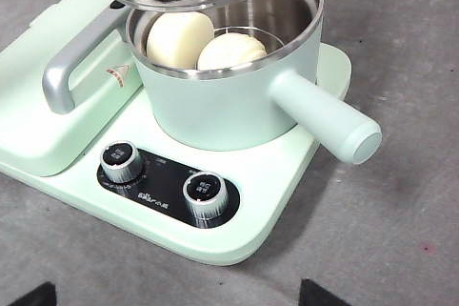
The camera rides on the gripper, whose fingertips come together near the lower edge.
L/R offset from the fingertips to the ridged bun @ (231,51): right by 4.4 cm
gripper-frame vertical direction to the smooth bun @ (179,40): up
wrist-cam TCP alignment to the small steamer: right by 3.7 cm; up by 2.1 cm
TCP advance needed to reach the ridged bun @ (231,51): 25.9 cm
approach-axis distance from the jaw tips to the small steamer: 22.1 cm
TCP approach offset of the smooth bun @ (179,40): 28.2 cm
